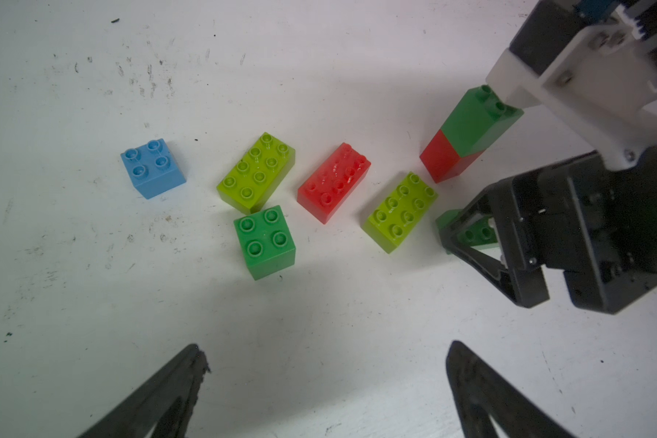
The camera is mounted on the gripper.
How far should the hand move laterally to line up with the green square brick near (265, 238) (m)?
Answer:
left: 0.039 m
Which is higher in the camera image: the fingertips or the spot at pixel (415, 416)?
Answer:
the fingertips
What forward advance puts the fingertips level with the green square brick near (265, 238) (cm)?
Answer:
7.1 cm
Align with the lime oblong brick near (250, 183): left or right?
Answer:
left
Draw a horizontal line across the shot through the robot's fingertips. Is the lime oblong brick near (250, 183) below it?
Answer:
no
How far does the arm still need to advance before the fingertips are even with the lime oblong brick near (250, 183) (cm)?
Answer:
11.9 cm
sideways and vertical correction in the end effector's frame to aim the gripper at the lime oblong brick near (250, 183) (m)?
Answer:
left: 0.059 m, up: 0.022 m
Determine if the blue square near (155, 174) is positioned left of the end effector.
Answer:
yes
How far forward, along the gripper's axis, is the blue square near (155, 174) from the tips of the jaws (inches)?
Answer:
4.5 in
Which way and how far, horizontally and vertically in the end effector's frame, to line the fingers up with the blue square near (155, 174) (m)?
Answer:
left: 0.127 m, up: 0.031 m
